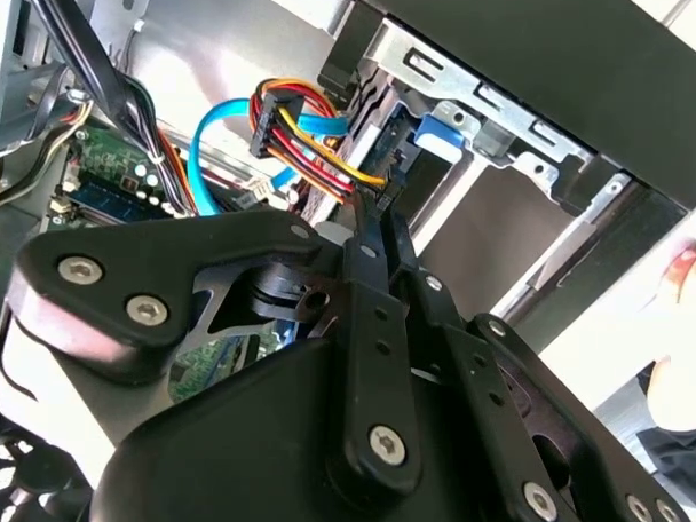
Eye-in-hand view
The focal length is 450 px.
I want to know how far pixel (221, 18) is from the camera.
[A] 68.9 cm [B] 27.3 cm [C] 43.4 cm

[B] 27.3 cm

Does pixel (579, 420) or pixel (74, 65) sit farther from the camera?
[A] pixel (579, 420) [B] pixel (74, 65)

[B] pixel (74, 65)

Pixel (615, 466) vs pixel (681, 246), which is nearer the lens?
[A] pixel (681, 246) [B] pixel (615, 466)

[B] pixel (615, 466)

Does pixel (178, 208) sit beyond the 14 cm mark from the camera?
[A] No [B] Yes

[B] Yes

how far pixel (681, 246) from pixel (221, 18)
[A] 77.1 cm [B] 26.6 cm [C] 37.9 cm [D] 54.1 cm

[C] 37.9 cm

Pixel (29, 200) — depth?
[A] 18.7 cm [B] 32.8 cm

[B] 32.8 cm

What's the spatial distance between pixel (74, 65) and pixel (178, 208)?
[A] 5.5 cm [B] 2.7 cm [C] 11.3 cm [D] 23.2 cm

[C] 11.3 cm

